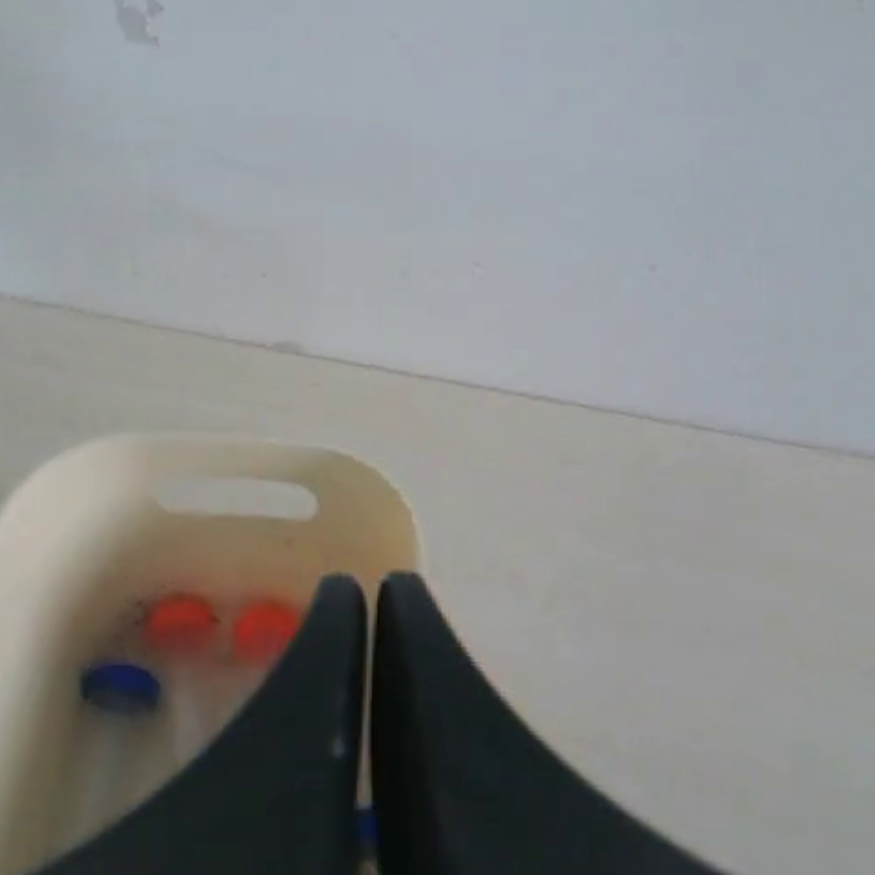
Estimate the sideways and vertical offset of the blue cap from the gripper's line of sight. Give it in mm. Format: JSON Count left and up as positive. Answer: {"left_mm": 126, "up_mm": -218}
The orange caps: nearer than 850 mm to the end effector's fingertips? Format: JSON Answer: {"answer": true}
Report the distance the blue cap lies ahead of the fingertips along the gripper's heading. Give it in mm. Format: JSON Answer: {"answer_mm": 273}
